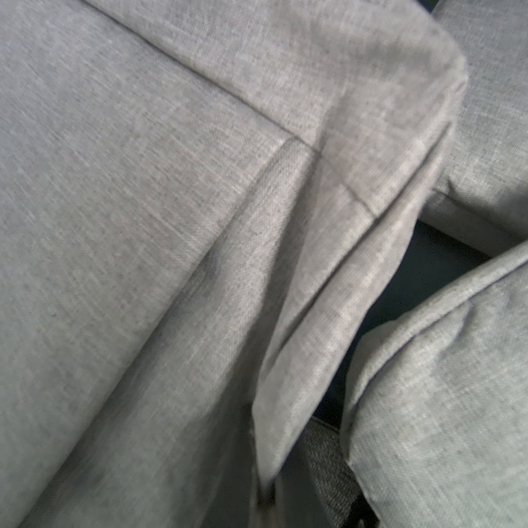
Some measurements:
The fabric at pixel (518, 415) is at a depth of 7.8 cm.
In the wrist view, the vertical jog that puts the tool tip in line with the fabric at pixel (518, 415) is 1.8 cm up.
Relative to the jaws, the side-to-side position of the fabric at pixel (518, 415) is 6.7 cm right.
